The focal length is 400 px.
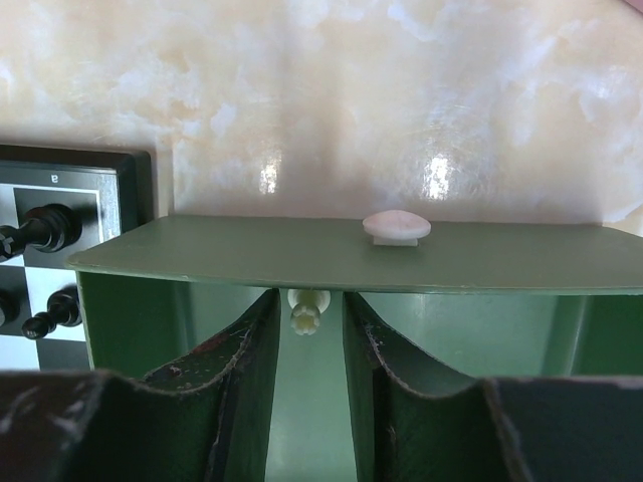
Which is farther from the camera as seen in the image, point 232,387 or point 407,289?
point 407,289

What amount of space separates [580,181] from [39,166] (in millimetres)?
207

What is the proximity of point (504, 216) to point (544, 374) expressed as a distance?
77 millimetres

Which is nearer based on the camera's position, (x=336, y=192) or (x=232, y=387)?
(x=232, y=387)

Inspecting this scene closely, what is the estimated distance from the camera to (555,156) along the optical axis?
0.501 ft

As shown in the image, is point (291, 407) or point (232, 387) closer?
point (232, 387)

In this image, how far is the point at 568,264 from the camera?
0.368 feet

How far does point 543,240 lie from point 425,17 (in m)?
0.09

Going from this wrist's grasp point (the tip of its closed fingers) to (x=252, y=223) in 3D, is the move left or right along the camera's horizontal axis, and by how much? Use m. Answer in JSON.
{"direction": "left", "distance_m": 0.023}

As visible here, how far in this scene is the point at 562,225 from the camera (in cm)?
15.9

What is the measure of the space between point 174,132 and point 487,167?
0.12 metres

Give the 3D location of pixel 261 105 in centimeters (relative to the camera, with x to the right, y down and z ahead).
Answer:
(-2.3, -5.3, 15.1)

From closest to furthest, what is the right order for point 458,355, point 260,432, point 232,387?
point 232,387 < point 260,432 < point 458,355

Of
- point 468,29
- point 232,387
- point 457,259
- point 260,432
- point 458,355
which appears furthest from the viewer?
point 458,355

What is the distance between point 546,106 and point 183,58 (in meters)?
0.14

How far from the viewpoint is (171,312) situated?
169 millimetres

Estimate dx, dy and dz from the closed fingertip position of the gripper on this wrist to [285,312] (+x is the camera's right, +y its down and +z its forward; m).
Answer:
(-0.012, 0.010, 0.024)

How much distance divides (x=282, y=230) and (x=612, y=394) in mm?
117

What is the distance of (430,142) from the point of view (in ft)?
0.50

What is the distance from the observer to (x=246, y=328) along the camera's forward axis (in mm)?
102

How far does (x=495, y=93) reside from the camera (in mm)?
147

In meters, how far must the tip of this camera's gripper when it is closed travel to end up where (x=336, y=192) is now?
0.04

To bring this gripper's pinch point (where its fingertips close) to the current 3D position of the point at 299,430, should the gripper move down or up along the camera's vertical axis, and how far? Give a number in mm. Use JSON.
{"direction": "down", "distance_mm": 70}

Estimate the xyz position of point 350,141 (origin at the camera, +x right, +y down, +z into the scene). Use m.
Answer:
(0.011, -0.040, 0.154)

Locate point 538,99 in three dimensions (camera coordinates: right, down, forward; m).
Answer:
(0.082, -0.055, 0.147)

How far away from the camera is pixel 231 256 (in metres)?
0.11

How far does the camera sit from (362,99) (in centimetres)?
14.9
